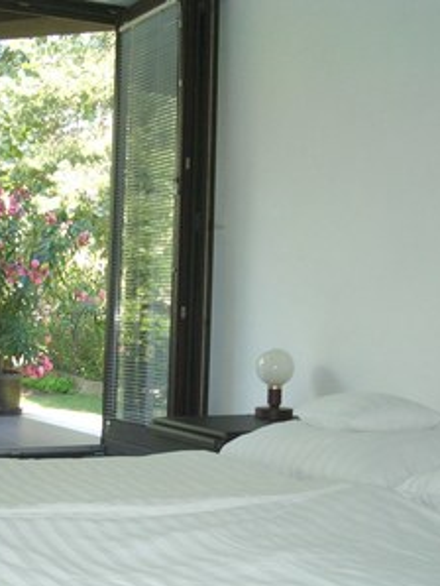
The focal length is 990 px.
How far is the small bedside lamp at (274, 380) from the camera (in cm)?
391.0
